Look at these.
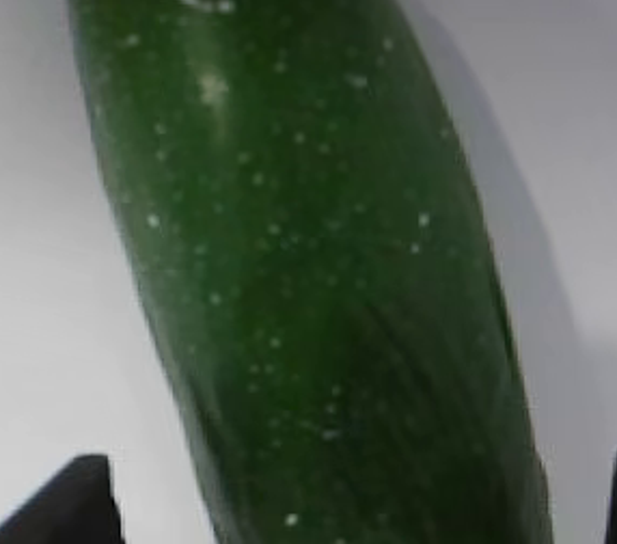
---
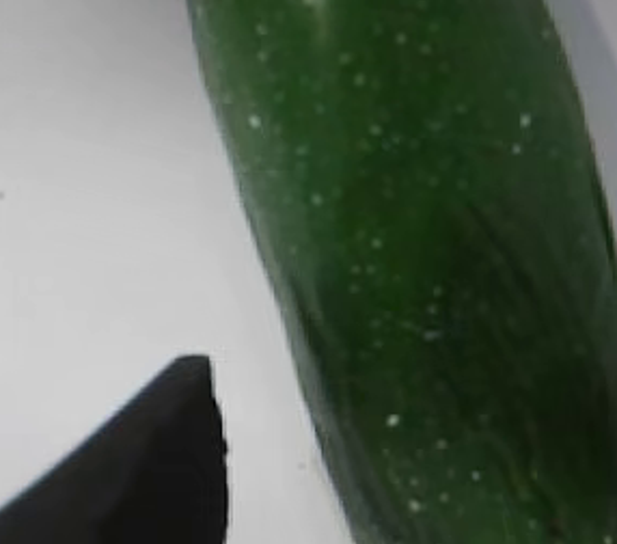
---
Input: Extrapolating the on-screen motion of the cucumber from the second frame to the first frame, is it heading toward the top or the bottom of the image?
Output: the bottom
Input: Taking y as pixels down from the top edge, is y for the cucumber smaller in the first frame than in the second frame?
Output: no
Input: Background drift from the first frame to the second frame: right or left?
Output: right
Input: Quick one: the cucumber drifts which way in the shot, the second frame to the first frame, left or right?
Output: left
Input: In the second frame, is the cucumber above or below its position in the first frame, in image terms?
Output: above
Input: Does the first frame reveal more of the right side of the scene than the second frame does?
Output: yes
